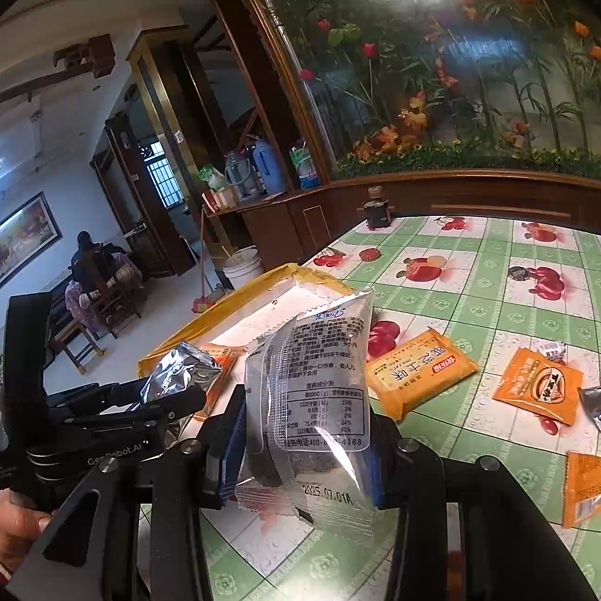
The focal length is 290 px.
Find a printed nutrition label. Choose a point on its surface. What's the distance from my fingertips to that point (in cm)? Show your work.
Where the fingertips would meet: at (299, 397), depth ≈ 12.9 cm
Printed nutrition label: at (324, 399), depth ≈ 9.7 cm
Ahead = object depth - fingertip depth = 9.7 - 12.9 = -3.2 cm
Right of the fingertips ≈ 0.8 cm
Down from the fingertips ≈ -0.8 cm
Straight-line distance = sqrt(ahead^2 + right^2 + down^2) = sqrt((-3.2)^2 + 0.8^2 + (-0.8)^2) = 3.4 cm
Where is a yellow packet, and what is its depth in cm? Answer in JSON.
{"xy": [426, 366], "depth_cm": 24.7}
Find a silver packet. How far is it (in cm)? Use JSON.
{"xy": [185, 366], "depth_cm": 21.5}
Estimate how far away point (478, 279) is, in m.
0.349
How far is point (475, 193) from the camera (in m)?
0.944
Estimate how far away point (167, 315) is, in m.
2.643
